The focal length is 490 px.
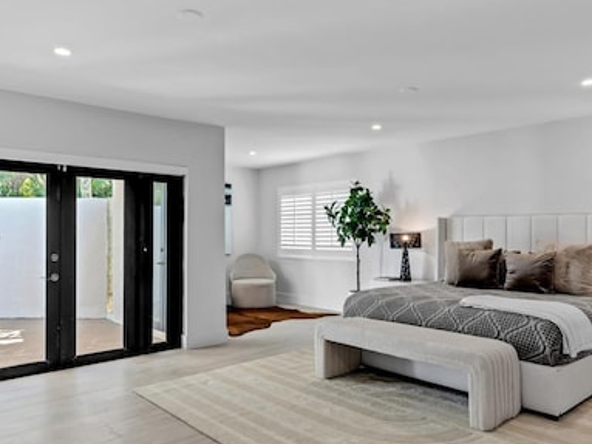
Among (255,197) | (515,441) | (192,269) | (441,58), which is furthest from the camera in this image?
(255,197)

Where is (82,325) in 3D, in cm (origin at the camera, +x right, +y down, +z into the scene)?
(-215, 105, 490)

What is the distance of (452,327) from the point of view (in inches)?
151

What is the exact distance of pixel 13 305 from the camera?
14.7 feet

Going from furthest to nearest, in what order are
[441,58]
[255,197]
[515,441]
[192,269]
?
[255,197]
[192,269]
[441,58]
[515,441]

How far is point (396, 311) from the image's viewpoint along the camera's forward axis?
4.29 m

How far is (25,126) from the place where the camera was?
4.46 meters

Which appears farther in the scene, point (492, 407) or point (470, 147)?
point (470, 147)

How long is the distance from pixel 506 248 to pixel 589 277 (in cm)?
122

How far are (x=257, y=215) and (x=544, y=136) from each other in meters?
5.35

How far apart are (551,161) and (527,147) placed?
1.07ft

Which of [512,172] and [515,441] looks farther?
[512,172]

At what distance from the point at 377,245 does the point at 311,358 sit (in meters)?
2.84

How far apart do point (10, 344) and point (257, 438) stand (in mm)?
2795

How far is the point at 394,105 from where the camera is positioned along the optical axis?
4.93 metres

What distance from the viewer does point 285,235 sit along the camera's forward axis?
900 centimetres

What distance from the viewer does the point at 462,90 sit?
4403mm

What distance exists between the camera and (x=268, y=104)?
4.85m

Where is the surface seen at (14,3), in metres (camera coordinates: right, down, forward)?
(-1.57, -1.22, 2.76)

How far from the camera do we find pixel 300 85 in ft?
13.9

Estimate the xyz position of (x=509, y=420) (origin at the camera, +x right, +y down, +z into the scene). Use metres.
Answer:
(1.48, 1.38, 3.34)

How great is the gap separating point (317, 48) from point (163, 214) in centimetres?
291

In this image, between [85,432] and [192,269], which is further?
[192,269]
